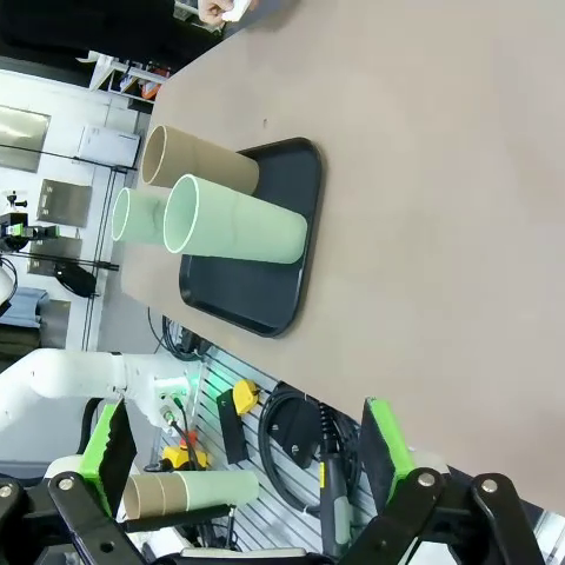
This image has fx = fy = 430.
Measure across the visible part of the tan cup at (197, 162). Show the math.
True size: about 17.2 cm
Edge pixels: (143, 152), (258, 175)
Size in the image = sqrt((258 - 143)^2 + (175 - 152)^2) = 117 px
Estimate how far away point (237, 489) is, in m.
0.739
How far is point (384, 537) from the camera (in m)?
0.077
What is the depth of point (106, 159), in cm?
391.6
